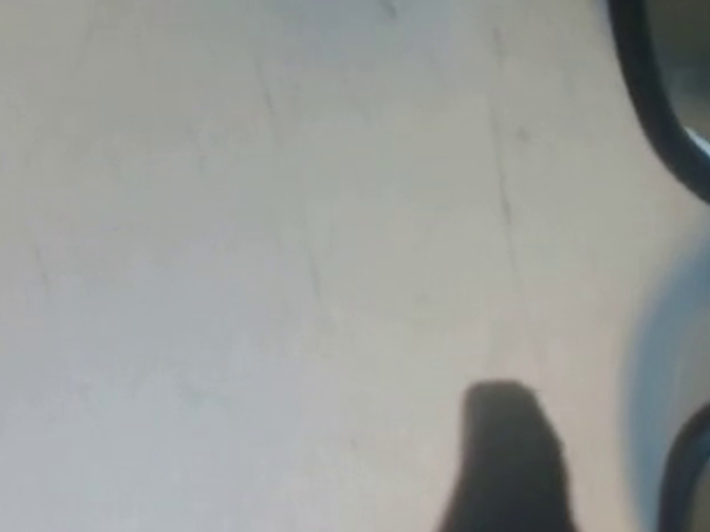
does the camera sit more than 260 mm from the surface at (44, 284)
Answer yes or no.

no

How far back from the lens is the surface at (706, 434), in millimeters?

191

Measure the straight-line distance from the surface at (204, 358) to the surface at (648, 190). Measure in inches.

2.6

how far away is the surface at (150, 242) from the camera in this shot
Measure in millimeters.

189

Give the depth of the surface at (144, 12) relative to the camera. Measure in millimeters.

179

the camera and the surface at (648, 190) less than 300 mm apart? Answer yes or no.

yes

